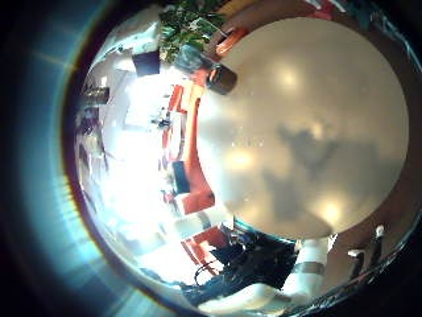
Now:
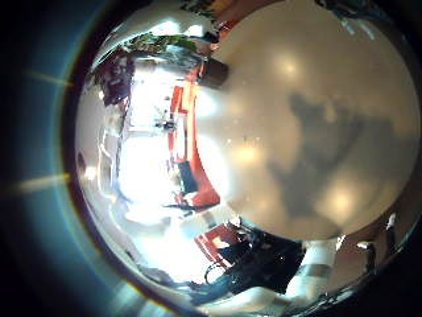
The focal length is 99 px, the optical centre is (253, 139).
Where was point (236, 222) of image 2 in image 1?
[230, 225]
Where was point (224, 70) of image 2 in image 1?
[234, 78]
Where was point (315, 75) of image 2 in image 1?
[314, 97]
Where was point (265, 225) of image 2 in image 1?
[261, 224]
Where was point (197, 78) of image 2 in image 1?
[207, 83]
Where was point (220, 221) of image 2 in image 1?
[215, 222]
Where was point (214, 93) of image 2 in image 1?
[221, 99]
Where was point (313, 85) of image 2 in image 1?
[311, 105]
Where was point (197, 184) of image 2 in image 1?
[189, 185]
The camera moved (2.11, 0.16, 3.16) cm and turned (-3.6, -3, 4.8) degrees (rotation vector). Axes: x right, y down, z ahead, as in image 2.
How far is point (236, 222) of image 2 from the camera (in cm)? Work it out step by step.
In image 1: (230, 225)
Lens distortion: too large to triangulate
Estimated depth ≈ 42.5 cm
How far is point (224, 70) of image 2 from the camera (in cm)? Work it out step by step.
In image 1: (234, 78)
Lens distortion: too large to triangulate
Estimated depth ≈ 32.0 cm
